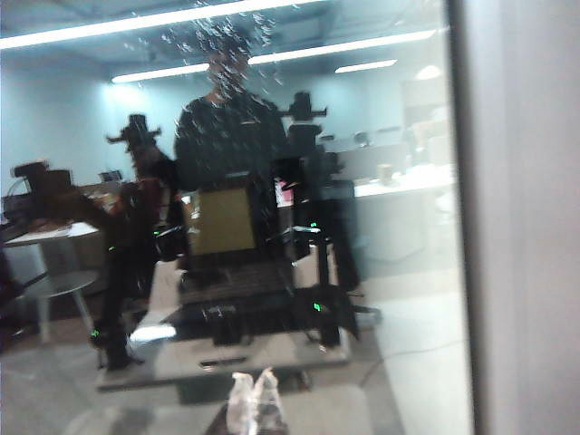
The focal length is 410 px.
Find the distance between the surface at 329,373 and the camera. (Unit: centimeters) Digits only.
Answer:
107.9
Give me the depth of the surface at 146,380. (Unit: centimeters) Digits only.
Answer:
115.0
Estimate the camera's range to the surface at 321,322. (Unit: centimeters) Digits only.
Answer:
124.6
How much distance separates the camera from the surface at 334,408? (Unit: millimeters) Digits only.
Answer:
948
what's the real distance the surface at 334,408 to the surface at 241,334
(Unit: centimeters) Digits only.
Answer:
44.0
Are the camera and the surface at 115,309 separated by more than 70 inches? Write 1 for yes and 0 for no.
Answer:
0
